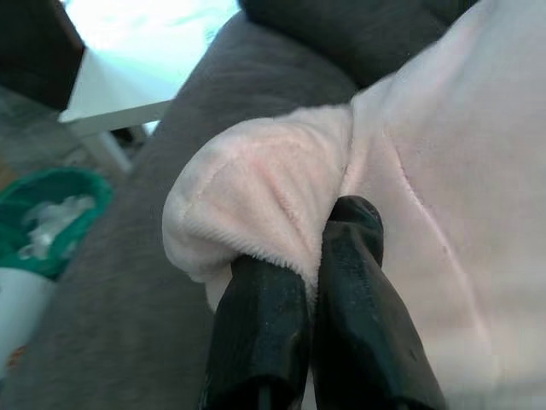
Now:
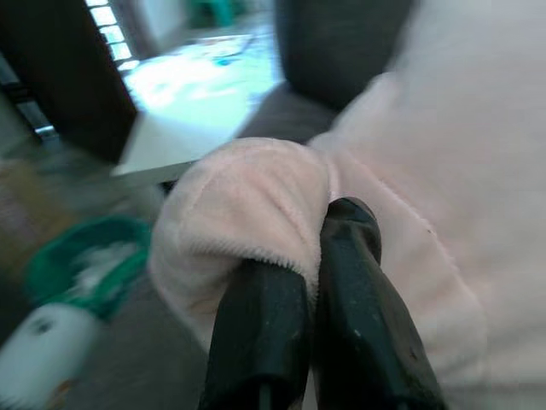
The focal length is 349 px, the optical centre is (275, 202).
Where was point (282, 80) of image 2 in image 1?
[240, 10]
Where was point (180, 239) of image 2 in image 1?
moved
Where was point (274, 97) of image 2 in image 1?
[234, 30]
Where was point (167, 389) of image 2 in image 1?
[121, 358]
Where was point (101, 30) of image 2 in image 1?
out of view
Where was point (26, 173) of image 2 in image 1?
out of view
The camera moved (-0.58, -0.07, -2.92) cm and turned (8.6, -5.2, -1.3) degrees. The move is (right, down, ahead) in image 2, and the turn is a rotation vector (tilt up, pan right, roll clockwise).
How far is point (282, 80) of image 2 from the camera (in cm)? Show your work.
Same point in image 1: (240, 10)
Lens distortion: small
Corrected for the turn = (240, 10) rotated by (-8.6, 5.2, 1.3) degrees = (277, 74)
Shift in y = 74 - 80 = -6 px, too small to triangulate
Depth by eye ≈ 56.0 cm
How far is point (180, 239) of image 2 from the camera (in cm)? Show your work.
Same point in image 1: it moved, so can't triangulate
Depth by eye ≈ 7.2 cm
